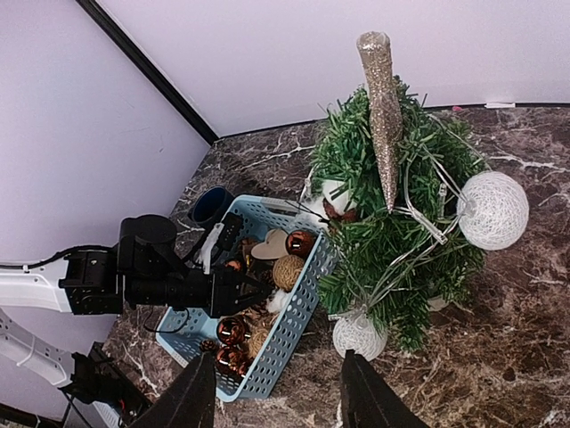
does moving the wooden heart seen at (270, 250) to the glittery spike mean bringing it closer to the camera or farther from the camera? closer
compared to the wooden heart, is the cream ornament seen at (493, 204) closer to or farther from the camera? closer
Relative to the cream ornament, is the gripper on the right or the left in this photo? left
Keeping the cream ornament where it is, which way must the wooden heart be moved to reach it, right or left? right
In image terms, is the needed movement of the glittery spike to the left or to the right to align it with the gripper? left
To drag the glittery spike across to the cream ornament, does it go up or down in the image? down
